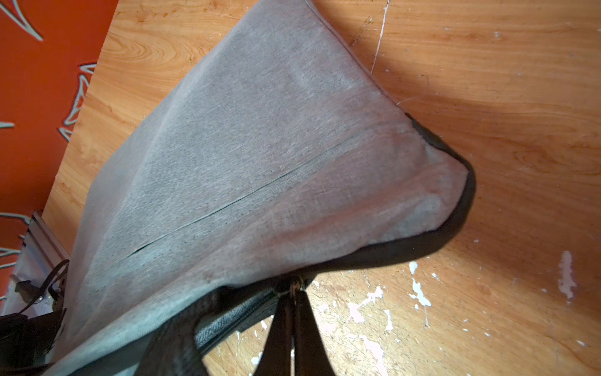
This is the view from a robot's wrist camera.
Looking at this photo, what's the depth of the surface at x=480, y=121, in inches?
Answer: Looks like 6.8 inches.
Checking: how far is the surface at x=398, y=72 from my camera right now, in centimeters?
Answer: Around 20.2 centimeters.
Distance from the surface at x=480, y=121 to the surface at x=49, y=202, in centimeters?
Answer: Looks like 74.8 centimeters.
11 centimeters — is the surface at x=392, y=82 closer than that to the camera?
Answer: no
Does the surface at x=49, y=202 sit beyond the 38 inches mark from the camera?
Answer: no
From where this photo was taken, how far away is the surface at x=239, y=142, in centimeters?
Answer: Its depth is about 18.3 centimeters.
